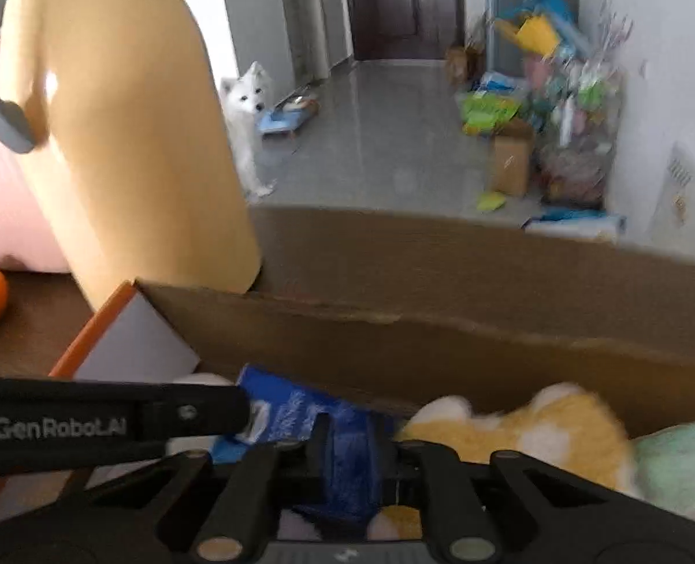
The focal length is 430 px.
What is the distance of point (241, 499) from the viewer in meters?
0.067

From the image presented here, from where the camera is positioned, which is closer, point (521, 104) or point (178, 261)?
point (178, 261)

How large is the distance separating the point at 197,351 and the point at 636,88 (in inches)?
64.89

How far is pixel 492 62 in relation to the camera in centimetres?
232.8

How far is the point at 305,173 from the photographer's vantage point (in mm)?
2232

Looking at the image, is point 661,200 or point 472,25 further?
point 472,25

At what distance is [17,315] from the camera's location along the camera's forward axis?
1.056ft

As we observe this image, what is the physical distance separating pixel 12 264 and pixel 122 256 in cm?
25.2

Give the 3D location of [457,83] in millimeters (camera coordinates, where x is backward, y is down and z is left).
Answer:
(-3224, -1661, -898)

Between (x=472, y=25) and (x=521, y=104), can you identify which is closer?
(x=521, y=104)

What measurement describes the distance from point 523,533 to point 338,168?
2.254 m

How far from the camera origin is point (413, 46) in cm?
382.8

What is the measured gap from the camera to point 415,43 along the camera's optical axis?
12.500 feet

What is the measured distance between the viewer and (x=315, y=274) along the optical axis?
1.018 feet

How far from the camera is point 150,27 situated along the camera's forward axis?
175 millimetres

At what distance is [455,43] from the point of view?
3.655 m

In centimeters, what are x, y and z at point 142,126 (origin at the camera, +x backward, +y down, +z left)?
(-19.3, -8.2, 10.4)

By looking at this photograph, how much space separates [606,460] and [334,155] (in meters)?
2.375

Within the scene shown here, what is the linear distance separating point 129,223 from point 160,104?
0.067m

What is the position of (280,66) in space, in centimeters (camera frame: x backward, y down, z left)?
(-288.6, -161.1, 49.2)

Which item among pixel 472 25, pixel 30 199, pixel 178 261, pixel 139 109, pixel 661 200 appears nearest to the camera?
pixel 139 109

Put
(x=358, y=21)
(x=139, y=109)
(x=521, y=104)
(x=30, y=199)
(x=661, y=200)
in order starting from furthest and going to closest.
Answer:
(x=358, y=21), (x=521, y=104), (x=661, y=200), (x=30, y=199), (x=139, y=109)

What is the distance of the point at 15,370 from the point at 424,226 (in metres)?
0.358
